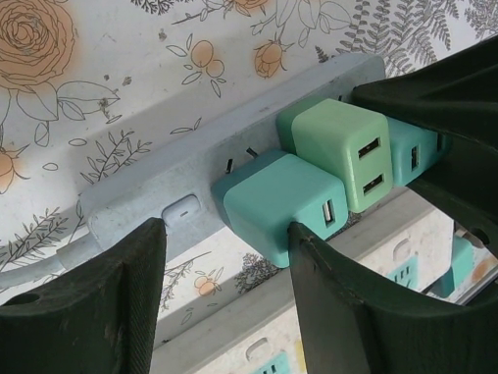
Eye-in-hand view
Distance from the claw tips to the grey socket strip at pixel column 147, row 193 is estimated at 38 mm.
Depth-wise, along the approach, the end teal plug at pixel column 279, row 203 lies in front of the fingers by 8 mm.
From the hand's current position, the end teal plug at pixel column 279, row 203 is to the right.
